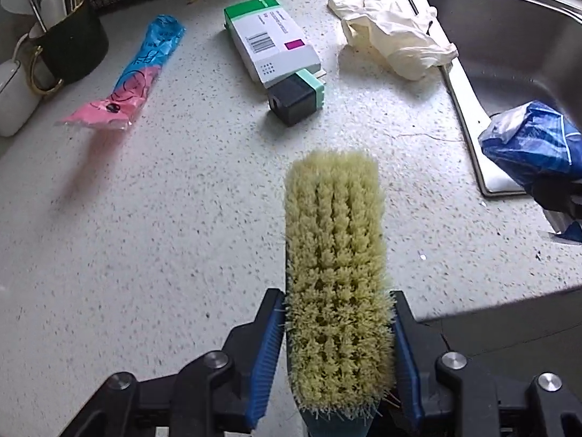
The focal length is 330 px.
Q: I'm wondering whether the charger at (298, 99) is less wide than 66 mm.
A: yes
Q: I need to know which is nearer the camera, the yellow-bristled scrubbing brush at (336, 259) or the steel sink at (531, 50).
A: the yellow-bristled scrubbing brush
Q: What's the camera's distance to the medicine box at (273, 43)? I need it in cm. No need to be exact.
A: ~27 cm
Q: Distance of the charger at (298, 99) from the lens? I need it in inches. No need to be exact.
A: ~10 in
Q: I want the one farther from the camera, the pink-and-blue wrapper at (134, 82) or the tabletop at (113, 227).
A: the pink-and-blue wrapper
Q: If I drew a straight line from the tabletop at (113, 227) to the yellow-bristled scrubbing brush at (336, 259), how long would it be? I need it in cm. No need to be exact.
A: ~22 cm
